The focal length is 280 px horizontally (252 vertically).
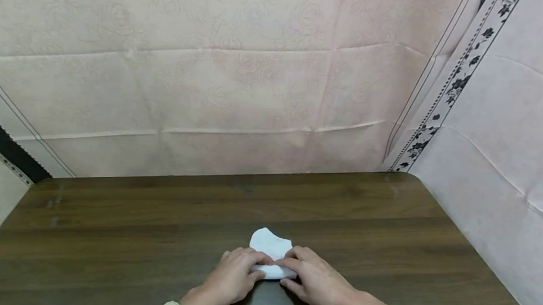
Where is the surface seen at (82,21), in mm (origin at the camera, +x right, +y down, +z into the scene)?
(-290, -223, 413)

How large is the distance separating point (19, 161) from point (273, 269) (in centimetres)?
63.9

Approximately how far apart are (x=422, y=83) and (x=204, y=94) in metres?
0.424

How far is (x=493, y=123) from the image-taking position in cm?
58.4

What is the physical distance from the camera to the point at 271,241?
0.533 m

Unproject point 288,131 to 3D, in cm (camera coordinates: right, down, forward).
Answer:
(3.7, -5.1, 62.7)

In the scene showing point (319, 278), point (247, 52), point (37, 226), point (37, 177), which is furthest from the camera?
point (37, 177)

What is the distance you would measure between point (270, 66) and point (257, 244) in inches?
14.51

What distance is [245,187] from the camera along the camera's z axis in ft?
2.276

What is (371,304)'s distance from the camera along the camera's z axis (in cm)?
39.1

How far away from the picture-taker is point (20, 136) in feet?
1.781

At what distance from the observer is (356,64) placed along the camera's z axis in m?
0.551

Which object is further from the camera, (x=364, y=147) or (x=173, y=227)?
(x=364, y=147)

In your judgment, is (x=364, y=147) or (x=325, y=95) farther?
(x=364, y=147)

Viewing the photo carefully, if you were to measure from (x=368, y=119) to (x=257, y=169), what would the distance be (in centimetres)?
28.9

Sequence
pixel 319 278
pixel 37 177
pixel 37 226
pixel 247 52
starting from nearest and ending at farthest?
pixel 319 278
pixel 247 52
pixel 37 226
pixel 37 177

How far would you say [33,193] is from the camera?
24.17 inches

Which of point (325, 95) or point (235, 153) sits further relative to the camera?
point (235, 153)

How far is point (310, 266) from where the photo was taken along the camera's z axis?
1.424 ft

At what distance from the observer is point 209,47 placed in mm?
484

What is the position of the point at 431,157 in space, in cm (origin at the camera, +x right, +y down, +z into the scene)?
(40.1, 1.6, 74.0)

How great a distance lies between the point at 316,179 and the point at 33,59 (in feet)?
2.138

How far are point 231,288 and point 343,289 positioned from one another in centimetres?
16.5
